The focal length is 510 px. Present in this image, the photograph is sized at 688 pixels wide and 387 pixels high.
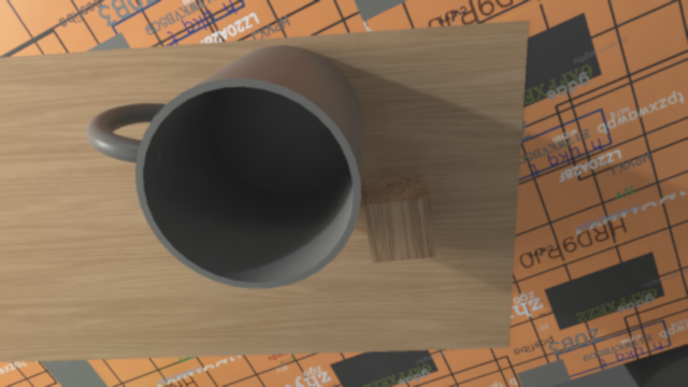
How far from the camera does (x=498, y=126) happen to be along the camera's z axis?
0.287 metres

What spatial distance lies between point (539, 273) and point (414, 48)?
16.0 cm

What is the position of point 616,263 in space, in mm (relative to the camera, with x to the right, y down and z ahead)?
(168, 43, 317)

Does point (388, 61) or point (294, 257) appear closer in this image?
point (294, 257)

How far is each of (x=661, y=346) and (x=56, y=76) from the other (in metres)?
0.409

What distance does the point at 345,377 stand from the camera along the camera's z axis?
36.0cm

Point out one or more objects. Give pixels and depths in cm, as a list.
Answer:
- mug [248, 167]: 29.8 cm

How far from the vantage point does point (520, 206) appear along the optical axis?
1.001ft

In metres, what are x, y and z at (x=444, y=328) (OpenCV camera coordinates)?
(0.067, 0.089, 0.340)

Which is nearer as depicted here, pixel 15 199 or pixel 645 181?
pixel 645 181

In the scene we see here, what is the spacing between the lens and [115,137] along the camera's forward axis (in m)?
0.210

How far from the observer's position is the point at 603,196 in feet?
0.985

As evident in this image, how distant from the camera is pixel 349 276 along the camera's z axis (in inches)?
12.92

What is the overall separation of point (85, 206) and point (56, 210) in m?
0.019

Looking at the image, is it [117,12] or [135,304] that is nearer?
[117,12]

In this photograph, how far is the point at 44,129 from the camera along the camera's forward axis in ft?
0.981

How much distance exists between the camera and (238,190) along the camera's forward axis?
28.5cm

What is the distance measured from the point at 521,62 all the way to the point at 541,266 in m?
0.127
